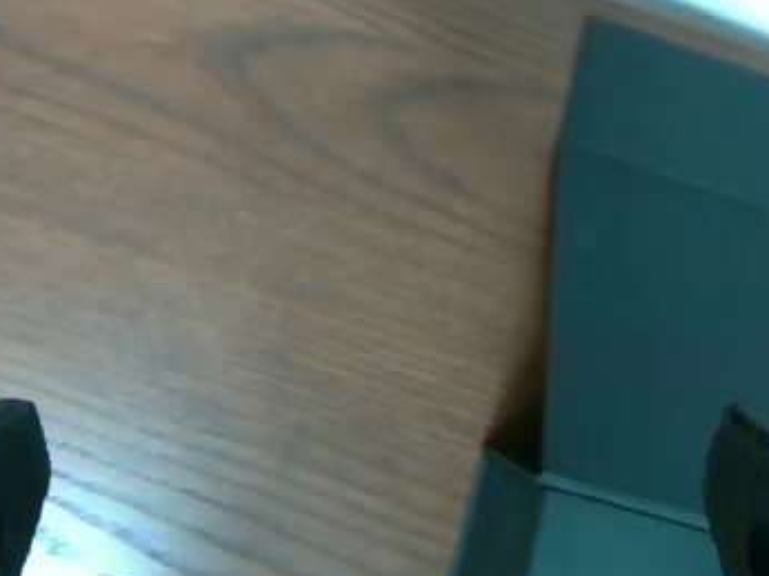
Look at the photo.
does the lid at pixel (743, 296) fall within 25 cm of gripper tips
A: Yes
B: No
Answer: B
